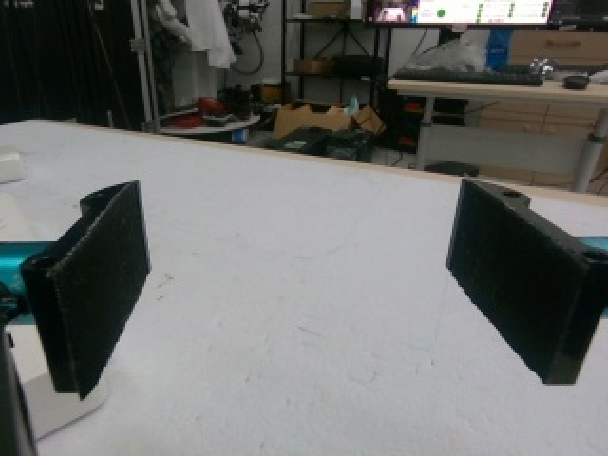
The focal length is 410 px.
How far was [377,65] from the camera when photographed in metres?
2.96

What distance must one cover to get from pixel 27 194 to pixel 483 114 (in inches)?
91.28

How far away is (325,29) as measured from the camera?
3.24m

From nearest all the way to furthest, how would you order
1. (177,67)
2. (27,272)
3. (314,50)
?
(27,272), (177,67), (314,50)

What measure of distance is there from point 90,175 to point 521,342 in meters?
0.43

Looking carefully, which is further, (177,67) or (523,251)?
(177,67)

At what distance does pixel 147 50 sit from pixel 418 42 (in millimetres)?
1861

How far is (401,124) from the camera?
2.81 m

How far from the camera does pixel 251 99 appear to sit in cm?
331.2

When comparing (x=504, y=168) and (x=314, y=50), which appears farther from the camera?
(x=314, y=50)

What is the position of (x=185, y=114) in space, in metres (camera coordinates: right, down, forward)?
(-0.889, -0.845, 3.011)

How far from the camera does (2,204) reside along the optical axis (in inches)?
10.68

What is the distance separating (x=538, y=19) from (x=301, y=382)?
164.9cm

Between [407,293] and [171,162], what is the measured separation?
316 mm

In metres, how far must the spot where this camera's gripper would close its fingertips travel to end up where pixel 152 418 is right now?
0.11

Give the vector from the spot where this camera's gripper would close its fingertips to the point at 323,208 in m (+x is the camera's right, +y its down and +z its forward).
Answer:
(0.018, -0.024, 0.246)

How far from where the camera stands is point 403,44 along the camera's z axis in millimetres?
3014

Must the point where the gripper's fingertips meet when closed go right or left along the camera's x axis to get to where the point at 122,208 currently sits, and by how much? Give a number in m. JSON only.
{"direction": "left", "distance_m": 0.040}

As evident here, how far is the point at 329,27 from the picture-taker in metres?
3.22

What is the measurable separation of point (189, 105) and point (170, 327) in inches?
129.50

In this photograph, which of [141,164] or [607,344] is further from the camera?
[141,164]

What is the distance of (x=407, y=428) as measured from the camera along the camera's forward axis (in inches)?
6.61

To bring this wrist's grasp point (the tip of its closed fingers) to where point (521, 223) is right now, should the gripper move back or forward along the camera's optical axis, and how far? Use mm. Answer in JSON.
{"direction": "back", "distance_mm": 23}

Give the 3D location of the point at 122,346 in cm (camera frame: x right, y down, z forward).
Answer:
(-9.0, 5.9, 19.8)

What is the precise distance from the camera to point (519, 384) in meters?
0.19

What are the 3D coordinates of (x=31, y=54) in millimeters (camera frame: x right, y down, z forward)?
(-818, -523, 1159)

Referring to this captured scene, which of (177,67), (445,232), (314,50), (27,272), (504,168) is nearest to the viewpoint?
(27,272)
